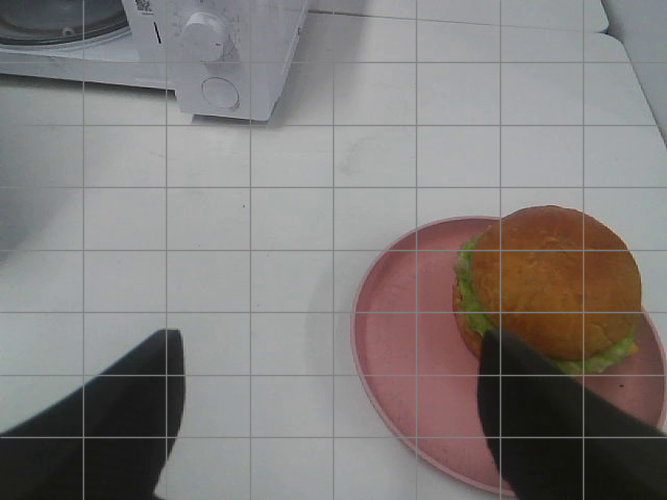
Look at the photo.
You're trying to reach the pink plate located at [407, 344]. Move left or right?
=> Right
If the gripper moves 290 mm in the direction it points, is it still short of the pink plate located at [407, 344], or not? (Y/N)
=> N
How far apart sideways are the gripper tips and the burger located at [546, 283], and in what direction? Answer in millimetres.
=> Right: 127 mm
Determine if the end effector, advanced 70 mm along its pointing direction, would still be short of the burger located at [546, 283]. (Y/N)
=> Y
